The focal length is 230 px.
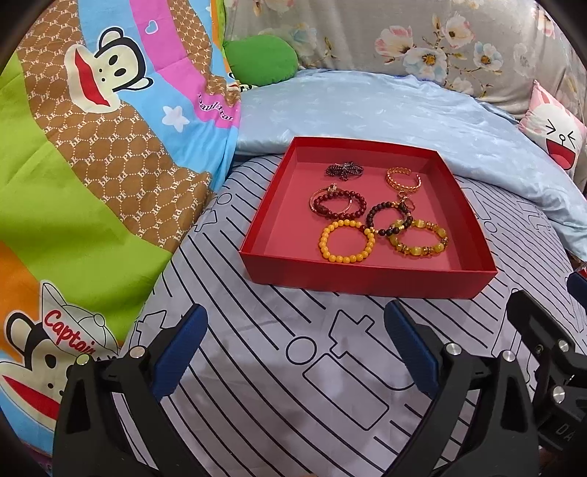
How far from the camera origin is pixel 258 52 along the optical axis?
686mm

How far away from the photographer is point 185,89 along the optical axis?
364mm

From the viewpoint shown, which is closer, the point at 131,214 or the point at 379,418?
the point at 379,418

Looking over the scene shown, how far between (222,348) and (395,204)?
266 millimetres

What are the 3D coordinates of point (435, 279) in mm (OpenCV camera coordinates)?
(120, 35, 162)

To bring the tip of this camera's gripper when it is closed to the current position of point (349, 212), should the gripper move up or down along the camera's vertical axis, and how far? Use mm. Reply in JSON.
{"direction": "up", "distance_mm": 68}

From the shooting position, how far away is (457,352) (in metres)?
0.060

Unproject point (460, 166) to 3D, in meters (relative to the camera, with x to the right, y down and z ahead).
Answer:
(0.294, -0.127, 0.303)

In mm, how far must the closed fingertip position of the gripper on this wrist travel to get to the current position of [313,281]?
73

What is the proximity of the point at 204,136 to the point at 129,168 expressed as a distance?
16.8 cm

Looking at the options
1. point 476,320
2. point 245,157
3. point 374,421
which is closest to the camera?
point 374,421

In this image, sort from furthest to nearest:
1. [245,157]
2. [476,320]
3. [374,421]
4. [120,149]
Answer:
[245,157]
[120,149]
[476,320]
[374,421]

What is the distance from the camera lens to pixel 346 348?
17.2 cm

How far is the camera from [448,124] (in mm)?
424

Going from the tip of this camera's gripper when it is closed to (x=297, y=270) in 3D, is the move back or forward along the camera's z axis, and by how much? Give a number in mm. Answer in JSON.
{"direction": "forward", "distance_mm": 59}

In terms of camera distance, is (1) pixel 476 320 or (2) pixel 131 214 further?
(2) pixel 131 214

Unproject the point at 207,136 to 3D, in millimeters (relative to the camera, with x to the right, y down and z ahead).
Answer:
(-166, -196, 381)

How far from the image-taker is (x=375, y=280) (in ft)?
0.591

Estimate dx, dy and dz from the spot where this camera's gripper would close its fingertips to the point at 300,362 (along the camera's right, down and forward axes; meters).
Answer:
(0.006, 0.068, 0.037)

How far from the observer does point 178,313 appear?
0.660 feet

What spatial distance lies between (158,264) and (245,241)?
0.494 feet

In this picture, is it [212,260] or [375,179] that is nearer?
[212,260]

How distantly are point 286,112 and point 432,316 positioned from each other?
1.569 ft

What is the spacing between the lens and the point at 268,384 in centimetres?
15.6

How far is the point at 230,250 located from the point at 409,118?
1.618ft

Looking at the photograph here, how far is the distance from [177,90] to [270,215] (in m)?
0.355

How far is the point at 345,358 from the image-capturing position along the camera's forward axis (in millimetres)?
165
